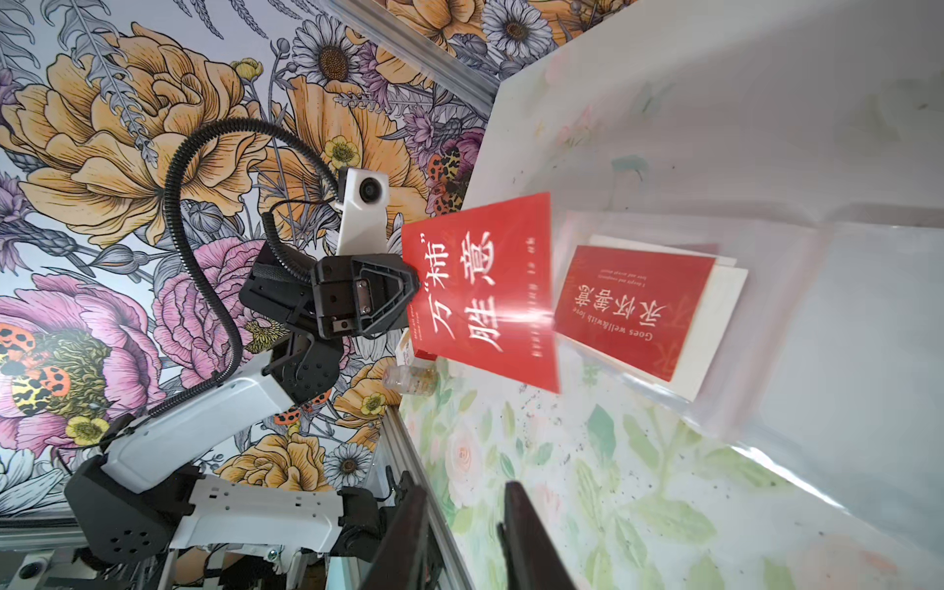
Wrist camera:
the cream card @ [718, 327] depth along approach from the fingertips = 14.7 cm
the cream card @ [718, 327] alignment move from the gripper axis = Right 18.2 cm, down 3.0 cm
